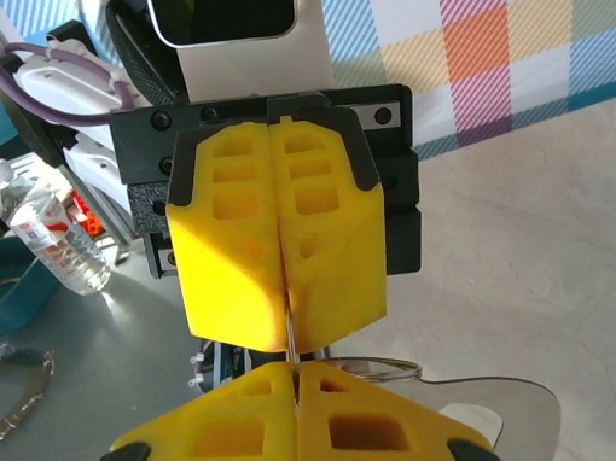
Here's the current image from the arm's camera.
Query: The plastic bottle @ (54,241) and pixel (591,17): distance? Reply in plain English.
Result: The Euclidean distance from the plastic bottle @ (54,241) to pixel (591,17) measures 805 millimetres.
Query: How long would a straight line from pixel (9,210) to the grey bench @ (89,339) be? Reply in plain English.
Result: The actual distance between pixel (9,210) and the grey bench @ (89,339) is close to 204 millimetres.
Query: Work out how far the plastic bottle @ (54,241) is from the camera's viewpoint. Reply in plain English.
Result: The estimated depth of the plastic bottle @ (54,241) from the camera is 639 millimetres.
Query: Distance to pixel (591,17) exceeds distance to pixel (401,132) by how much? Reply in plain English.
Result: The depth of pixel (591,17) minus the depth of pixel (401,132) comes out to 492 millimetres.
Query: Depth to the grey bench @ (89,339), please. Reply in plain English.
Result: The range from the camera to the grey bench @ (89,339) is 635 millimetres.
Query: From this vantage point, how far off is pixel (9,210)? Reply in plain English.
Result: Along the camera's viewing axis, pixel (9,210) is 611 millimetres out.
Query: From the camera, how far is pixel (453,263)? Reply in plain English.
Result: Pixel (453,263) has a depth from the camera of 551 millimetres.
